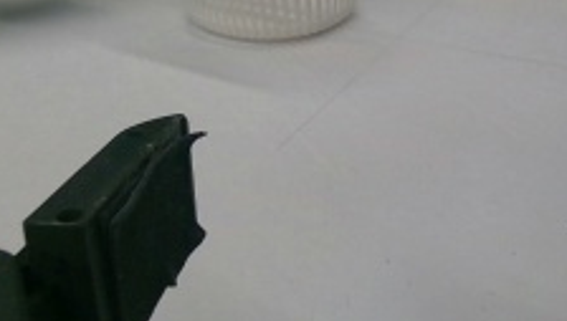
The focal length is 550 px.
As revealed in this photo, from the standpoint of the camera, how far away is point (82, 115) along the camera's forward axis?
12.05 inches

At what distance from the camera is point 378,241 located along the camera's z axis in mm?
206

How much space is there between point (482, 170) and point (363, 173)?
0.169 feet

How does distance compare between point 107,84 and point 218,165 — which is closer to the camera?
point 218,165

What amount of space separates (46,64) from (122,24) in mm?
65

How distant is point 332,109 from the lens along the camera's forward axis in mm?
283

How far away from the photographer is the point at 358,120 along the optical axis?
10.69 inches

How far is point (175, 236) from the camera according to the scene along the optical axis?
9.0cm

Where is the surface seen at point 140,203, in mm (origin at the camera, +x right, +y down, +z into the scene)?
(-19, 6, 77)

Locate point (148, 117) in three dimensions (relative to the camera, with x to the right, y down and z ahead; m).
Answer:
(-0.070, -0.023, 0.296)

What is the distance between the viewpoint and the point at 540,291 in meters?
0.178

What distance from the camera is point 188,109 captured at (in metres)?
0.299

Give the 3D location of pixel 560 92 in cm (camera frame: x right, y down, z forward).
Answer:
(14.5, -3.6, 27.2)

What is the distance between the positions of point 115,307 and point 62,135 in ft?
0.784

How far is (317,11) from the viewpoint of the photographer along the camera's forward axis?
345mm

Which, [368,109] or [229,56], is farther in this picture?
[229,56]

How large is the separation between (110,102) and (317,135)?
12.4cm

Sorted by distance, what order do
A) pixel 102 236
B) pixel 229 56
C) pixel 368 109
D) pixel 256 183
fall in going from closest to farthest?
1. pixel 102 236
2. pixel 256 183
3. pixel 368 109
4. pixel 229 56

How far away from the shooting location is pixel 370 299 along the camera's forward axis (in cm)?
18.5

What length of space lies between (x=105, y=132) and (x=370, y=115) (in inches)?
5.33

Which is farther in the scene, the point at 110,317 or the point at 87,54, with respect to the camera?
the point at 87,54

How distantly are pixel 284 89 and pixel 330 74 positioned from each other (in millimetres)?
29

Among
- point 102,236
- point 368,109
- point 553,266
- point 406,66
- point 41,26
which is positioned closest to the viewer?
point 102,236
